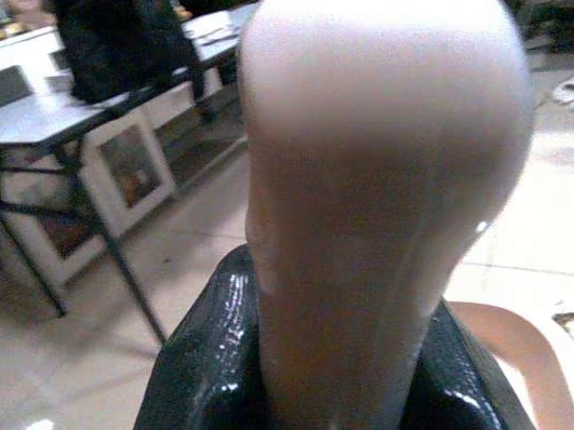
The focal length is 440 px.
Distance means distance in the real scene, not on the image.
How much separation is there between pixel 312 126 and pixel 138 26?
967 millimetres

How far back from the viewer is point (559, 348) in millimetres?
453

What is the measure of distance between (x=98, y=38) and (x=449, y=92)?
1025 mm

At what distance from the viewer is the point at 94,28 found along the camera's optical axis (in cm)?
90.5

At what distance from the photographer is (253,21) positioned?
5.6 cm

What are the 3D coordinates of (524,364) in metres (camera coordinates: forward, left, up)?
(0.490, -0.263, -0.166)

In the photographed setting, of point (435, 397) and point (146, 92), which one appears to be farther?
point (146, 92)

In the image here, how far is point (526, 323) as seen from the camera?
19.08 inches

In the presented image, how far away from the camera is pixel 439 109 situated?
4.6cm

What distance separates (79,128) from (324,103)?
35.88 inches

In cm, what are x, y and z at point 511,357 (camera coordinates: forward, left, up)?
(50.5, -25.6, -16.2)

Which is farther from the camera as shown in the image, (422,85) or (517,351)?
(517,351)

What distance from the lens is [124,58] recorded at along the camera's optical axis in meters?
0.938

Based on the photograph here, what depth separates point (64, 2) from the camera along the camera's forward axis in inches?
35.99

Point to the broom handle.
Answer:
(382, 178)

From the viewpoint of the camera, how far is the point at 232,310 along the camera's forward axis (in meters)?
0.062

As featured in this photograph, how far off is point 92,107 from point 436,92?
1004 mm

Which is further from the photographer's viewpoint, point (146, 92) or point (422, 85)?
point (146, 92)
